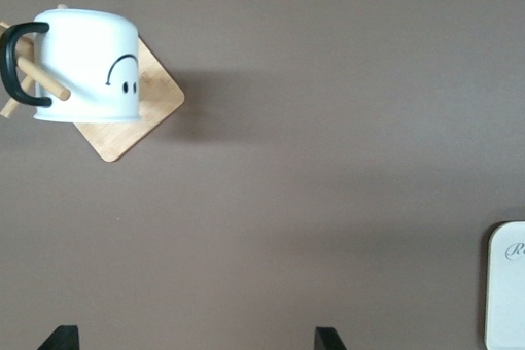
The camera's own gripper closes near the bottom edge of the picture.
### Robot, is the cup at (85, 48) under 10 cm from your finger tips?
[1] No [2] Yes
1

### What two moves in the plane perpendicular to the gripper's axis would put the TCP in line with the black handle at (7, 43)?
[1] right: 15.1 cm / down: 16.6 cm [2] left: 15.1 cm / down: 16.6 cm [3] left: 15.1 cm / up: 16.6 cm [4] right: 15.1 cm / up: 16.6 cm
3

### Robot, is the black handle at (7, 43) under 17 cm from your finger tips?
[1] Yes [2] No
2

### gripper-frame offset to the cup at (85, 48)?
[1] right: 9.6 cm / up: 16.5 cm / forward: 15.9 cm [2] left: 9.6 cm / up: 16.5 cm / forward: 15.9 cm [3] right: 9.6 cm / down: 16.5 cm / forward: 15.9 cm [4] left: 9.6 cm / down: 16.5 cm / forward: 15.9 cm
2

